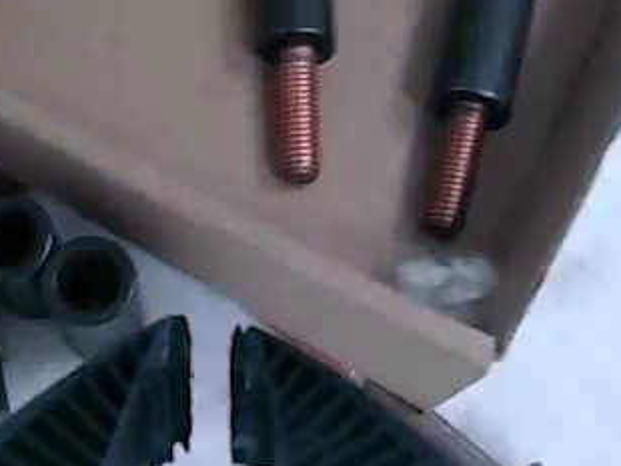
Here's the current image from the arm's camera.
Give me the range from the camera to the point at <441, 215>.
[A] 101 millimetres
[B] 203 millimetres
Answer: B
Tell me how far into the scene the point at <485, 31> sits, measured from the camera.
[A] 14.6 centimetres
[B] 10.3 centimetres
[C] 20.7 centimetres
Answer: C
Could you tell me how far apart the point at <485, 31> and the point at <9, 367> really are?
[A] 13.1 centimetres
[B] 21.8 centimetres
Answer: A
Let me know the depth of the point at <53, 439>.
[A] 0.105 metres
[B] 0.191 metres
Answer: A
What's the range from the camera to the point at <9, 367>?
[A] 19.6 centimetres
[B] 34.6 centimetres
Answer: A
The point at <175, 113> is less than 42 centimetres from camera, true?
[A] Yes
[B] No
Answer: A
